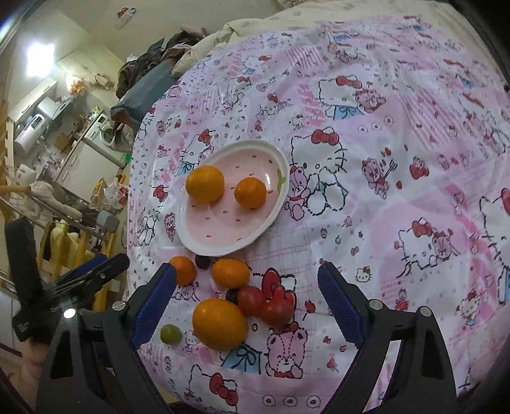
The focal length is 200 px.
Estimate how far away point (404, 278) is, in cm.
13.1
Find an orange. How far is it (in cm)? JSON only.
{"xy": [220, 325], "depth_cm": 17.2}
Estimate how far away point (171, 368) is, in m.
0.20
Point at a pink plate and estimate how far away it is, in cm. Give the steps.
Location: (216, 229)
Edge pixels: (191, 250), (274, 146)
Size in the image = √((274 − 191)² + (250 − 146)²) = 133 px
Real size ≈ 19.1 cm
Distance = focal length × real size ÷ size in the image = 200 × 19.1 ÷ 133 = 28.7 cm
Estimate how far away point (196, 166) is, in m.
0.38
